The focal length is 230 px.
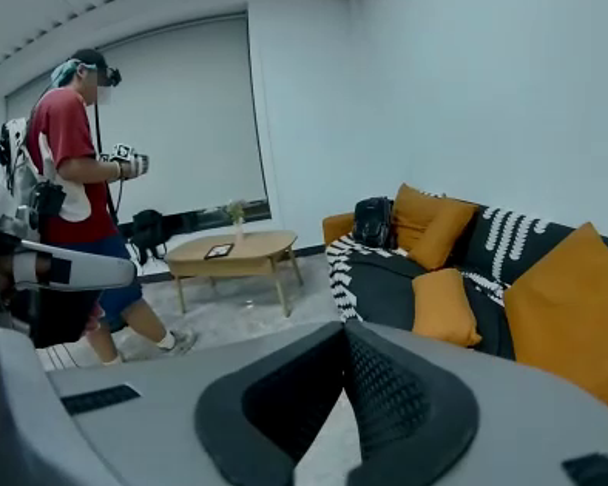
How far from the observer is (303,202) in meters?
2.14

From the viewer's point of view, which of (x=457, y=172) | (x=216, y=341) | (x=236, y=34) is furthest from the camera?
(x=236, y=34)

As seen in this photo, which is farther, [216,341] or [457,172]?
[216,341]

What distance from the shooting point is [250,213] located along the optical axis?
2.33 m

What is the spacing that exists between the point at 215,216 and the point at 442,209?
2.06 metres

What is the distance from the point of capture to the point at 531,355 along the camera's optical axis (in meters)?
0.36

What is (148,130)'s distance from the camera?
202.1cm

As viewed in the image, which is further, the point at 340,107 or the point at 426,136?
the point at 340,107

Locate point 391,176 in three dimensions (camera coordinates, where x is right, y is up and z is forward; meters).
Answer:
(0.684, 0.520, 1.708)

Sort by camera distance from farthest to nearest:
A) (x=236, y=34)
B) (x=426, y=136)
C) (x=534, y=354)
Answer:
(x=236, y=34) → (x=426, y=136) → (x=534, y=354)

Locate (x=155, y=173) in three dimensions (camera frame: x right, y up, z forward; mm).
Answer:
(-1513, 644, 2154)

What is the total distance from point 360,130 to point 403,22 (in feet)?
3.29

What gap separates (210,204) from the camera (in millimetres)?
2281

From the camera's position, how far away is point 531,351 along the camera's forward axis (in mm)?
368

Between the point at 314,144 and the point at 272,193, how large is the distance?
58.6cm

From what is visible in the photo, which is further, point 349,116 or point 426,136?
point 349,116

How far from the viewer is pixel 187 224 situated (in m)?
2.34

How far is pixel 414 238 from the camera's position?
1168 mm

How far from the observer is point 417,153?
51.35 inches

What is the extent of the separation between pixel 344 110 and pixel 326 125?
0.23 metres

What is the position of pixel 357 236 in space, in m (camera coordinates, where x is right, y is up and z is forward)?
(0.320, 0.034, 1.395)

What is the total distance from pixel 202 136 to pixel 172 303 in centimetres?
151.7

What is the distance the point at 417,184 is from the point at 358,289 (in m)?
0.85
